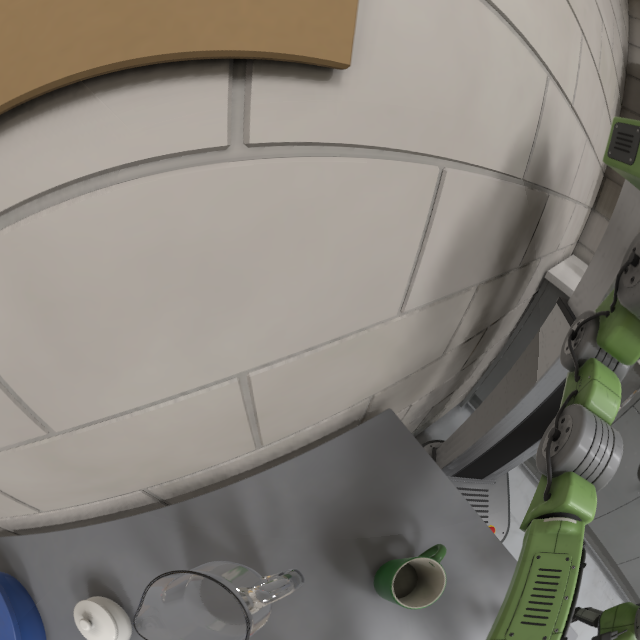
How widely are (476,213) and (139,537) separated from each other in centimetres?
71.0

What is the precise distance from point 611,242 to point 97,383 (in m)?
0.753

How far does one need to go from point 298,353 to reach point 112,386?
7.67 inches

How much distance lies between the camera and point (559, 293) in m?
0.780

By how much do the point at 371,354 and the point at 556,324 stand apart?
0.430m

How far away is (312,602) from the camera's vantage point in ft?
0.862

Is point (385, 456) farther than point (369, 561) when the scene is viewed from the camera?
Yes

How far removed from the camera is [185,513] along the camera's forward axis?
34.6 cm

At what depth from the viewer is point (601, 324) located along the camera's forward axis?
0.810 feet

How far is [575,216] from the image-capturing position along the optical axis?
68.5 centimetres

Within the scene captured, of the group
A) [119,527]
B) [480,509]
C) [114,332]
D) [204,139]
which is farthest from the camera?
[480,509]

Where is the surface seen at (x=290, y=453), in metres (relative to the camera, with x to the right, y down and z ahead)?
(-0.056, 0.255, 0.490)

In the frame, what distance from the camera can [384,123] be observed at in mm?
174

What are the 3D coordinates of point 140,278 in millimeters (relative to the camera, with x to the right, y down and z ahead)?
(-118, -27, 157)

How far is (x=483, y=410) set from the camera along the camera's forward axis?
2.234 feet

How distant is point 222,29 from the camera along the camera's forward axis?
0.249 feet

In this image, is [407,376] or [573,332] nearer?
[573,332]

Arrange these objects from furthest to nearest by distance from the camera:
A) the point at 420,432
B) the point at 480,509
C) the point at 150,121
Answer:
the point at 420,432, the point at 480,509, the point at 150,121

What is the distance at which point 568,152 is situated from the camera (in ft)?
1.207

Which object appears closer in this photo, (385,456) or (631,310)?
(631,310)

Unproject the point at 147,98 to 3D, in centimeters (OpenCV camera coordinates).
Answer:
(-9.0, -11.5, 9.3)

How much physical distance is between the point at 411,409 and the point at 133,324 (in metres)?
0.772

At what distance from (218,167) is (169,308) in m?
0.104
